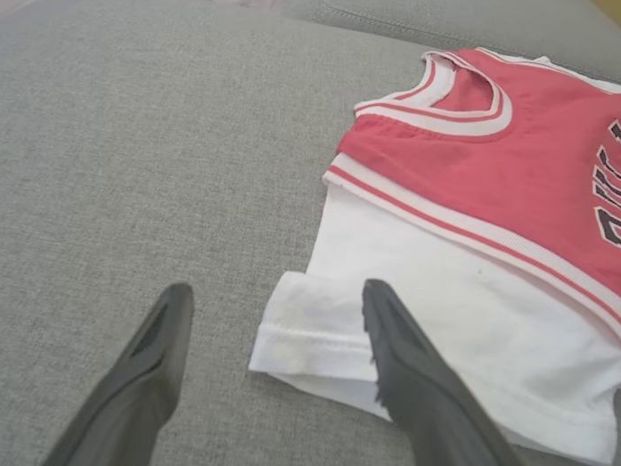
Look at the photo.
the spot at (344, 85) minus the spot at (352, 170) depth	7.8 centimetres.
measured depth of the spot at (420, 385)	7.7 centimetres.
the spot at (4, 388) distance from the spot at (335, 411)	11.1 centimetres.
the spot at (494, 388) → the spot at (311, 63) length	24.8 centimetres.
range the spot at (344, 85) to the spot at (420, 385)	25.8 centimetres.
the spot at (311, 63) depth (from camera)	32.0 centimetres.
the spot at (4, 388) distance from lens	13.1 centimetres.
